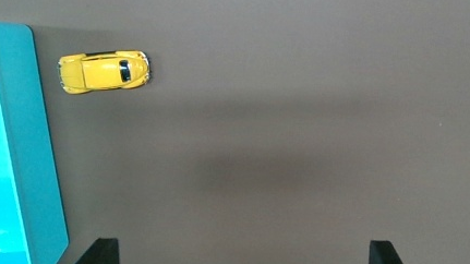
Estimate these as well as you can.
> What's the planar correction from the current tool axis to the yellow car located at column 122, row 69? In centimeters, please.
17 centimeters left, 5 centimeters up
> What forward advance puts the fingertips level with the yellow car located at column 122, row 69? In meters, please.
0.34 meters
